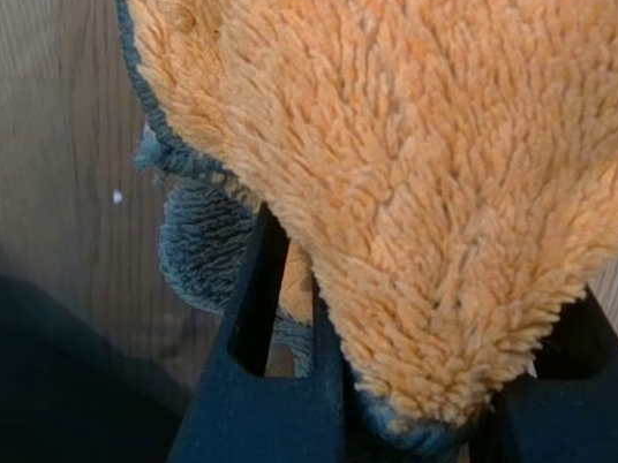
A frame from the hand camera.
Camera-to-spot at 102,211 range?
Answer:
51.1cm
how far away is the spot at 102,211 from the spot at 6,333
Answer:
13.4cm
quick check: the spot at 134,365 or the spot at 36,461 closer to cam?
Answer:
The spot at 36,461
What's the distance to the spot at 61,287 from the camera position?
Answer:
54.6cm
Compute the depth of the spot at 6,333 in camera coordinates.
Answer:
56.5cm
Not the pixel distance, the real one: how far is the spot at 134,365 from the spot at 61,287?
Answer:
8.2cm
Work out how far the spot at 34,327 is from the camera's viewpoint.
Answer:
56.6cm
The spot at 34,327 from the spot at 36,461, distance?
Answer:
18.7cm
